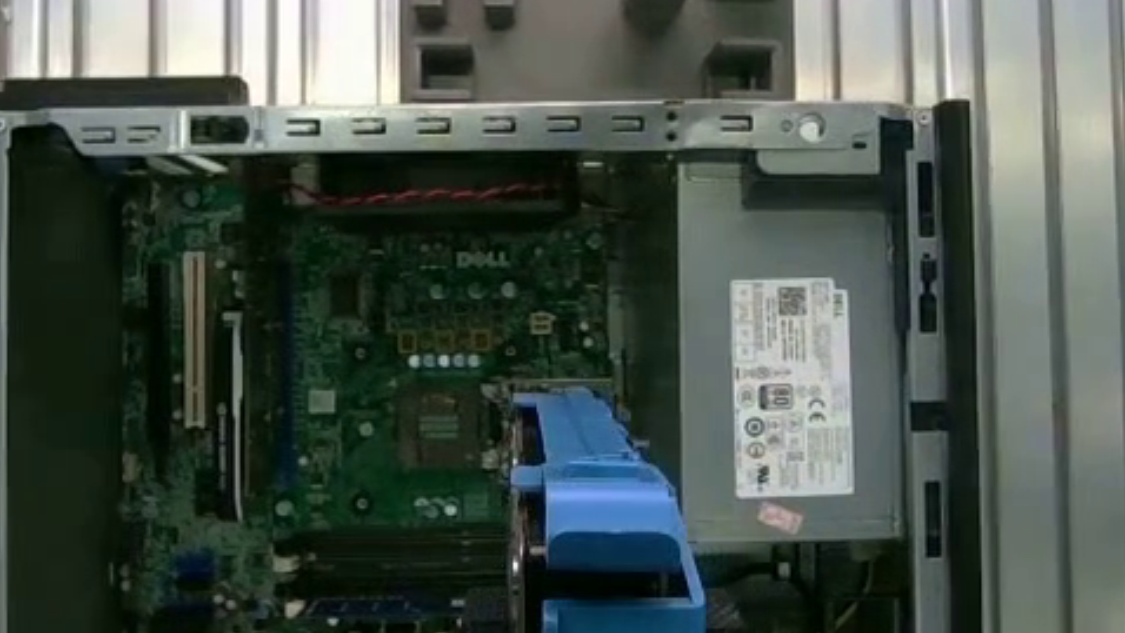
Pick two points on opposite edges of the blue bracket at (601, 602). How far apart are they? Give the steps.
Actual span ≈ 2.1 cm
Opposite edges: (543, 608), (702, 593)
Span in pixels = √((702 − 543)² + (608 − 593)²) = 160 px
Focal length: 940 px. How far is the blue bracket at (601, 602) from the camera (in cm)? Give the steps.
Depth = focal length × actual span / span in pixels = 940 × 2.1 / 160 = 12.3 cm
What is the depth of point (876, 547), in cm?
37.1
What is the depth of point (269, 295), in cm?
42.8
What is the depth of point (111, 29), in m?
0.489
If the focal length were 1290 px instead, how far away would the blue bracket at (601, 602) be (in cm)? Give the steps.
Depth = focal length × actual span / span in pixels = 1290 × 2.1 / 160 = 16.9 cm
